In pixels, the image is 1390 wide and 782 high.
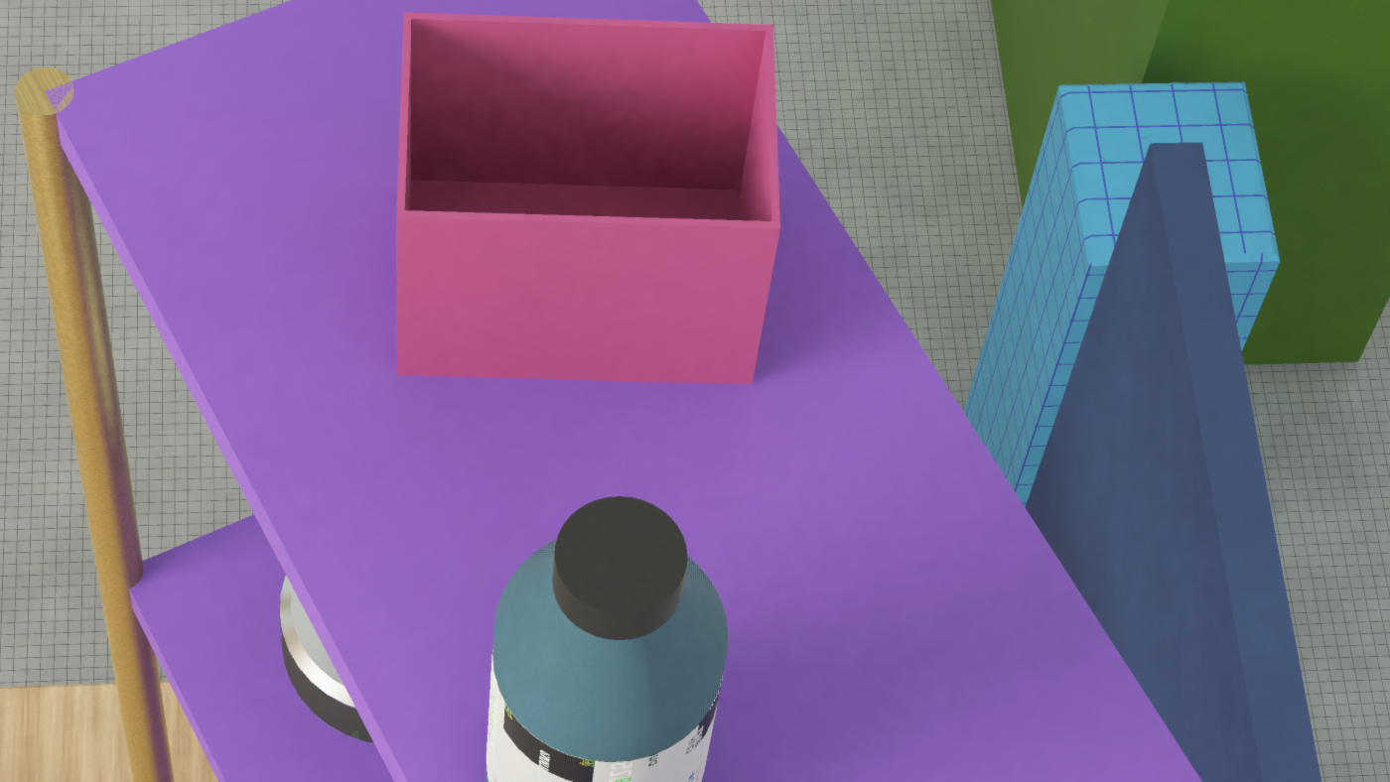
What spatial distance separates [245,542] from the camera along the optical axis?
1218 millimetres

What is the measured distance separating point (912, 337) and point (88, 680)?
4.851 ft

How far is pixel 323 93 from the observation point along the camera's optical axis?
3.140 feet

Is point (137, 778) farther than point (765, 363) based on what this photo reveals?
Yes

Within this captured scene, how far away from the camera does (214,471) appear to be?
2.40 m

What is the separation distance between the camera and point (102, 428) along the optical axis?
110.3cm

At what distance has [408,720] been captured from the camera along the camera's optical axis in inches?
33.81

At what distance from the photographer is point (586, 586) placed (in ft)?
2.42

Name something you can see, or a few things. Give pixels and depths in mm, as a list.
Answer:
- bottle (607, 655): 751 mm

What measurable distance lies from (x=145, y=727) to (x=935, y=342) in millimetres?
1274

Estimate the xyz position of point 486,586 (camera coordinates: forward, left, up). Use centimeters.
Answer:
(88.0, 5.5, -5.2)

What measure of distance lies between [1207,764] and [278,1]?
160.0 cm

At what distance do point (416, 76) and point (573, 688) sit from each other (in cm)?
21.3

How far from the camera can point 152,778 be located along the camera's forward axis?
135.0 centimetres

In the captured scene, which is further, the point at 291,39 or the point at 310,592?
the point at 291,39

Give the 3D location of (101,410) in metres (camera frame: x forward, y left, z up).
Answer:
(1.093, 0.196, -0.006)

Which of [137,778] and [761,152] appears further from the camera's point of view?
[137,778]

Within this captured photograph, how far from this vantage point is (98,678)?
2311 mm
